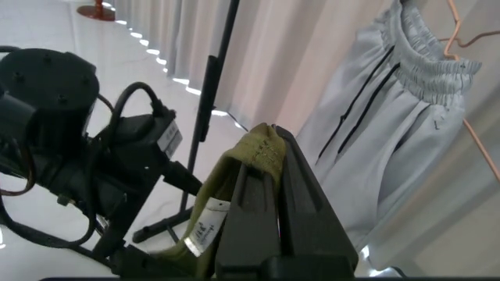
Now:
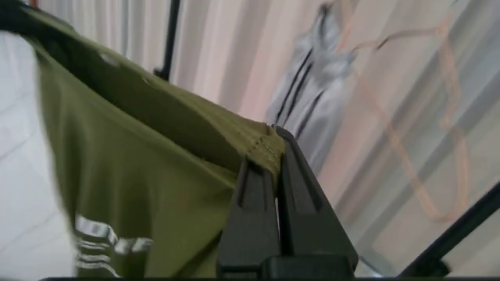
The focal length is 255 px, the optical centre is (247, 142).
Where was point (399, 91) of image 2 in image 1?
[478, 95]
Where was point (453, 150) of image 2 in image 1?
out of view
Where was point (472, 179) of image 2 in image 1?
out of view
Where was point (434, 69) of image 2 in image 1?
out of view
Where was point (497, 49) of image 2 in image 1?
out of view
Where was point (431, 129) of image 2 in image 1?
out of view
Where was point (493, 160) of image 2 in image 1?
out of view
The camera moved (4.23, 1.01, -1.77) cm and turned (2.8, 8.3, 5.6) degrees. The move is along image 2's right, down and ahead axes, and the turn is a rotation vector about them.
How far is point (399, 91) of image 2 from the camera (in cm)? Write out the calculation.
Match in image 1: (478, 95)
Lens distortion: too large to triangulate
Depth ≈ 96.3 cm
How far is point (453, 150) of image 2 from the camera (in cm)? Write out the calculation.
Match in image 1: out of view, so can't triangulate
Depth ≈ 89.6 cm
